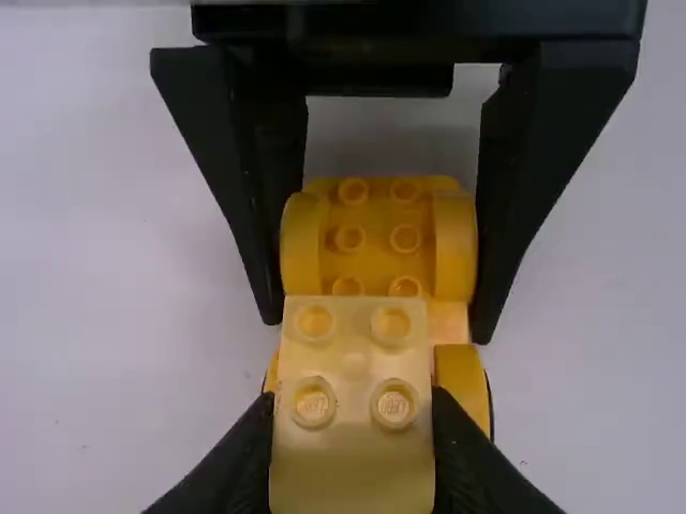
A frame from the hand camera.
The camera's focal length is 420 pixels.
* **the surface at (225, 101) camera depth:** 9.5 cm
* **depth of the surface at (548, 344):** 13.2 cm
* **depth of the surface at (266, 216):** 11.4 cm
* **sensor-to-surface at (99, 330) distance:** 14.8 cm
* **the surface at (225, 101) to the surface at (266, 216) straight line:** 3.1 cm
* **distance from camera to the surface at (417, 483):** 8.0 cm
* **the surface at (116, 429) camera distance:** 13.5 cm
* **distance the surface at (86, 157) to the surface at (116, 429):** 11.3 cm
